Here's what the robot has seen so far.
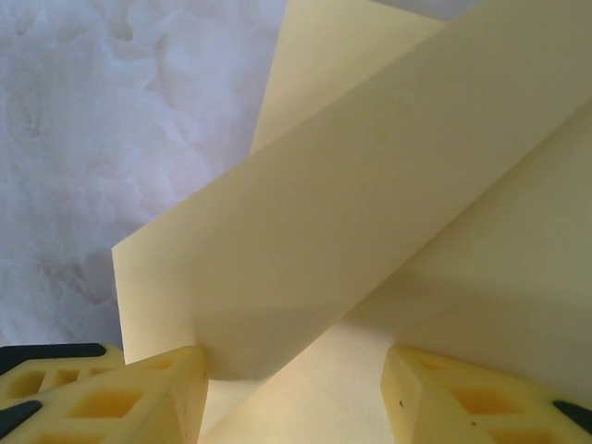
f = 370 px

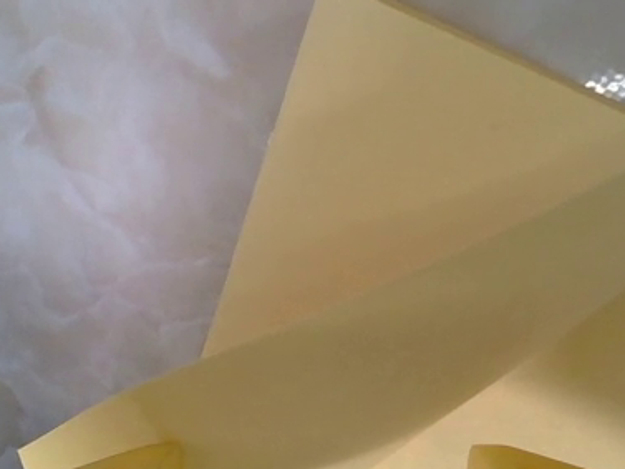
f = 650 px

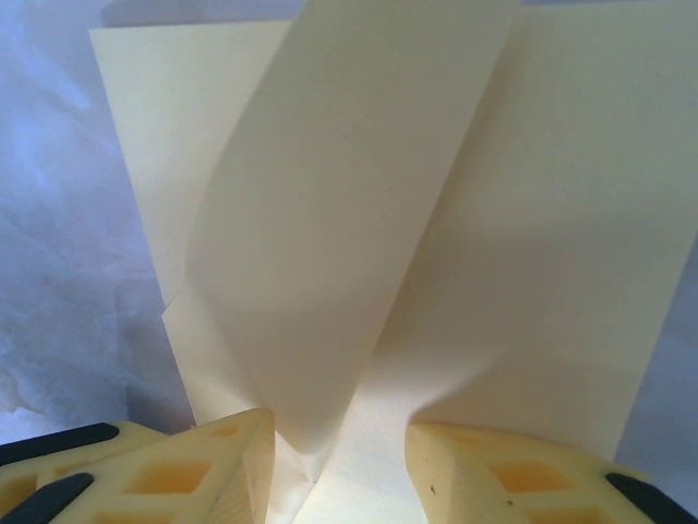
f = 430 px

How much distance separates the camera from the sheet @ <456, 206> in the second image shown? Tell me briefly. Somewhere near 10.2 cm.
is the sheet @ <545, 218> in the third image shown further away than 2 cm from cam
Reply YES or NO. YES
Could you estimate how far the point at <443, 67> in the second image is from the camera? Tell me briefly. Approximately 9.6 cm.
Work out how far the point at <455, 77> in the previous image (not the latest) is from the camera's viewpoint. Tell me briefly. Maybe 9.6 cm.
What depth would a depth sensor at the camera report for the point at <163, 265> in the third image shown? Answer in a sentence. The depth is 9.2 cm.
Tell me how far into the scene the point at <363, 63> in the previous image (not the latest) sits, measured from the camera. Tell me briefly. 10.3 cm or so.
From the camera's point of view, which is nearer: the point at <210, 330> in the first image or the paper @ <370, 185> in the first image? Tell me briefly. The paper @ <370, 185> in the first image, it seems.
